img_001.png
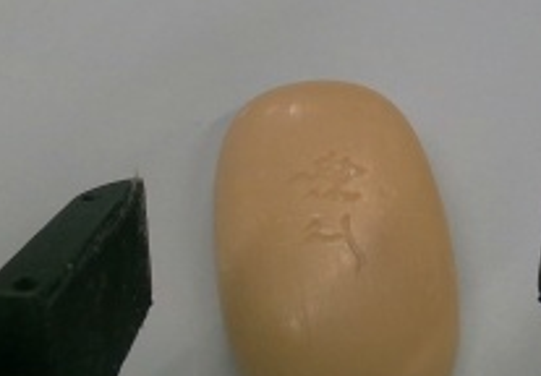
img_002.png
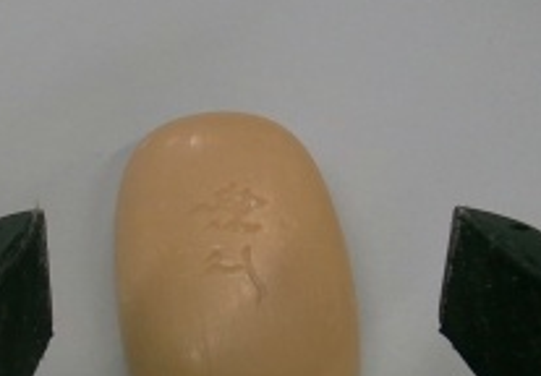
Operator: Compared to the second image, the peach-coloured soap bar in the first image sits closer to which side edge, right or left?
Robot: right
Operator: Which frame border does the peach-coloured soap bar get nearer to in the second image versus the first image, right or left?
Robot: left
